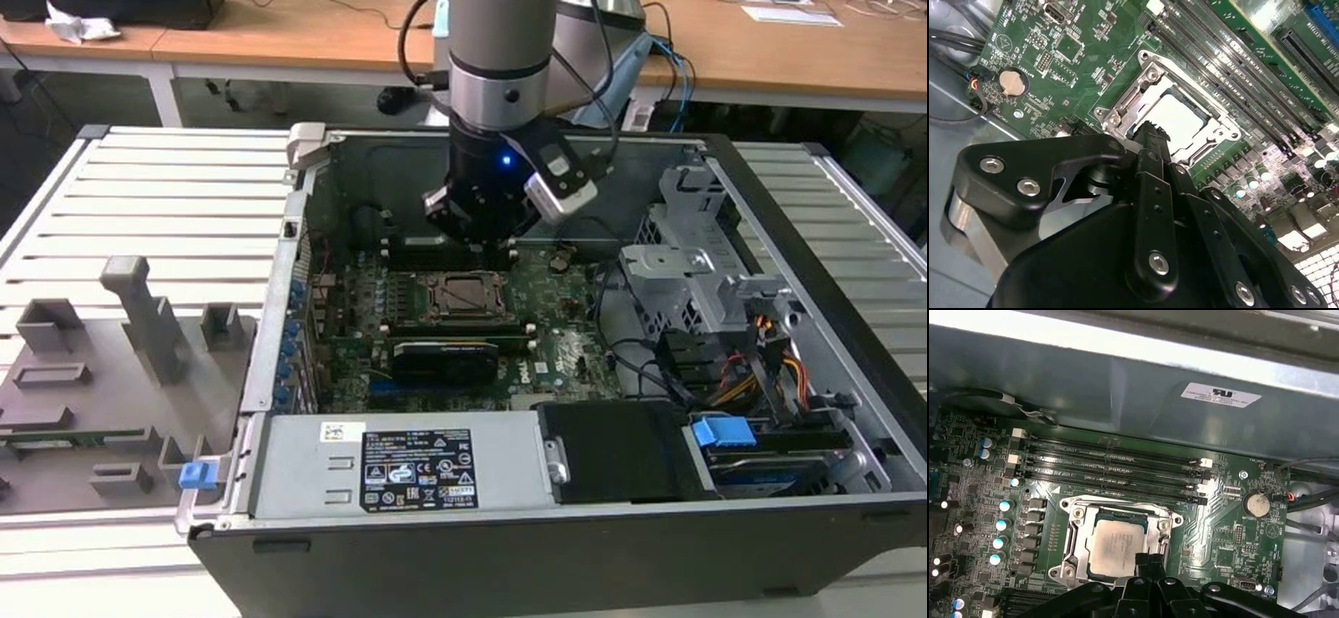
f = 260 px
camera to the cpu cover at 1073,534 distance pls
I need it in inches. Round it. About 8 inches
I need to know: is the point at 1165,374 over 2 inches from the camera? Yes
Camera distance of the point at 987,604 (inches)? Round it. About 7 inches
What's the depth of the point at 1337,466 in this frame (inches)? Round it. About 8 inches
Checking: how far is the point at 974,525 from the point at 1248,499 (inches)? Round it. About 9 inches
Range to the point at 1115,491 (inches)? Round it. About 8 inches
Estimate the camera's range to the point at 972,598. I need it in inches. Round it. About 8 inches
